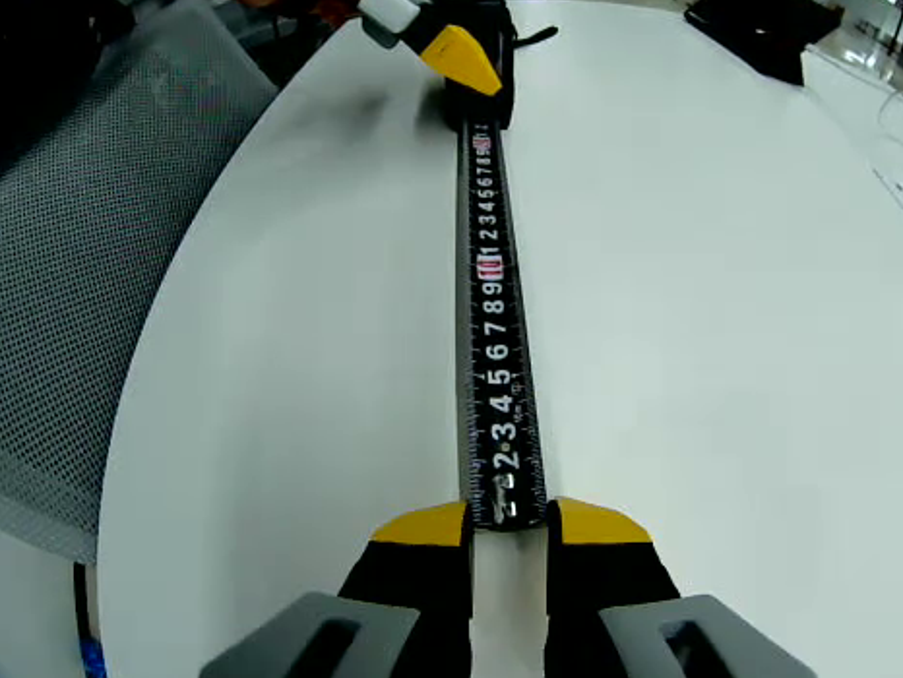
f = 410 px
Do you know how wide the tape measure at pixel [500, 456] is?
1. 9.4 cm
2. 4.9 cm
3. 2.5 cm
3
